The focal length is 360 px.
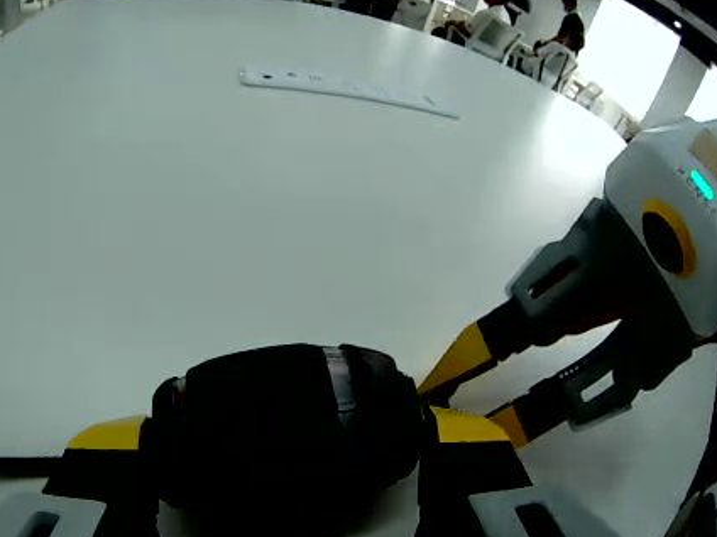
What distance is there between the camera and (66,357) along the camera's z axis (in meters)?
0.12

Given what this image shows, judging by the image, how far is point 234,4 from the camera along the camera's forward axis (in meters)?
0.54

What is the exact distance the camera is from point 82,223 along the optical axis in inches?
6.59

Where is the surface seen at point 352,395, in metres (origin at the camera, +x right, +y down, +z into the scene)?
(-0.001, 0.030, 0.082)

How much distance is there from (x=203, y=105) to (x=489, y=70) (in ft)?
2.47

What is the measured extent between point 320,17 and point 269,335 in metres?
0.69

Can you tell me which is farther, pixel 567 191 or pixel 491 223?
pixel 567 191

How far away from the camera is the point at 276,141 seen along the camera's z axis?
0.898ft

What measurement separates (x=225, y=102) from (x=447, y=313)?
262 mm

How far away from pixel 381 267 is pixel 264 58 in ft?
1.07

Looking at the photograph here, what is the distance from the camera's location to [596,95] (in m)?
3.55

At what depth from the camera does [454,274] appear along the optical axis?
246 mm

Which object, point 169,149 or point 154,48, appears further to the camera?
point 154,48

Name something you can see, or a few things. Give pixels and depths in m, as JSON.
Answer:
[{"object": "case", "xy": [273, 482], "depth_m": 0.068}]

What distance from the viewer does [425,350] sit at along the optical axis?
0.655 feet

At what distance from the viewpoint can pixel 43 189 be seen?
168 millimetres

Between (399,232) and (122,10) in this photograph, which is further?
(122,10)

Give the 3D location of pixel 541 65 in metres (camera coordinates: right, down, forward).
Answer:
(1.763, -1.775, 2.598)
